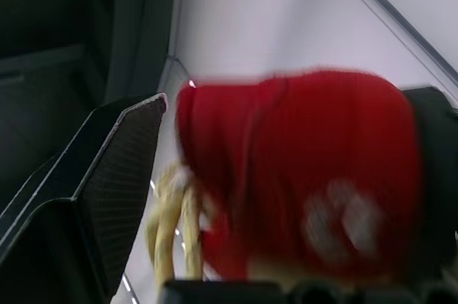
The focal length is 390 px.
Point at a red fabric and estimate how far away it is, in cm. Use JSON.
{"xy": [271, 145], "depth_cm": 8.3}
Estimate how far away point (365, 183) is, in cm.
8.1
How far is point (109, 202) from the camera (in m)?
0.071
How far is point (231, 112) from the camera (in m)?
0.088
